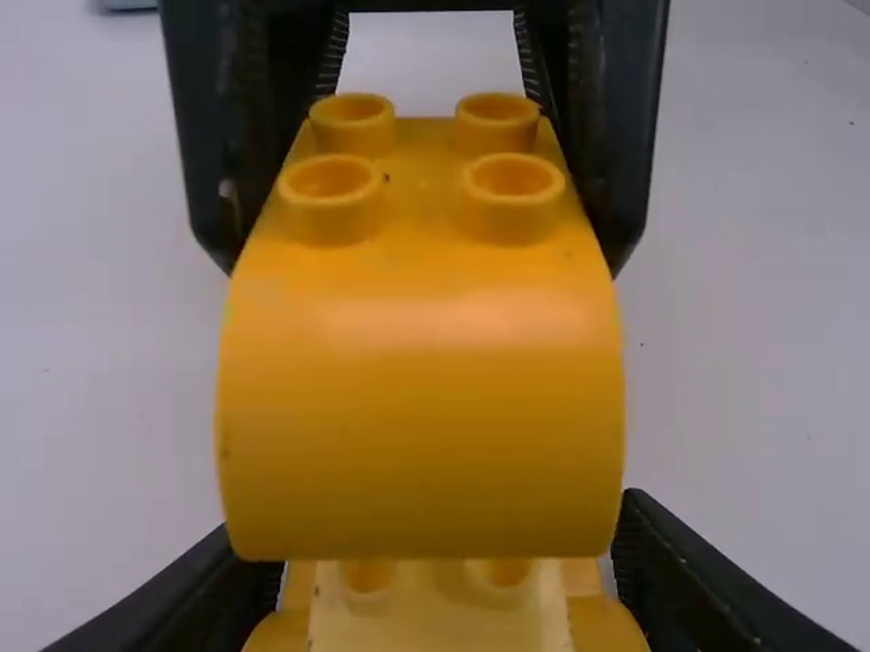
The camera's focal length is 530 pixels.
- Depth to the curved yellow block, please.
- About 0.042 meters
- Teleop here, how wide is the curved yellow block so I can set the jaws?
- About 0.032 meters
